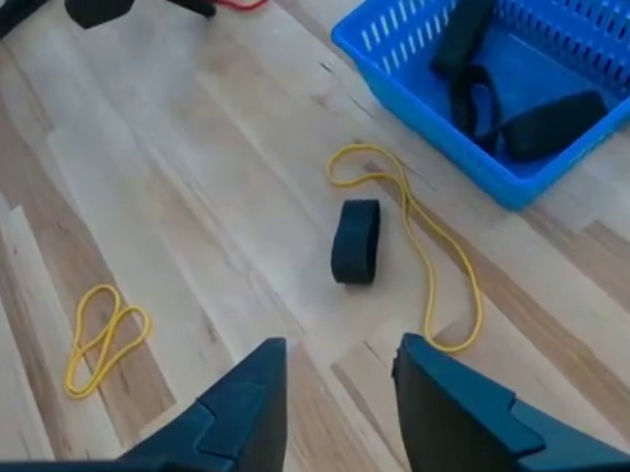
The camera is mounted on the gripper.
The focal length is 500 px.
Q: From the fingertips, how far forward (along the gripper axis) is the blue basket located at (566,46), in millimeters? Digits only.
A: 213
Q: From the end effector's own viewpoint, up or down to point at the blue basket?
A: up
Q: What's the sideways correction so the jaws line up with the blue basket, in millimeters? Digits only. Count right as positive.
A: 142
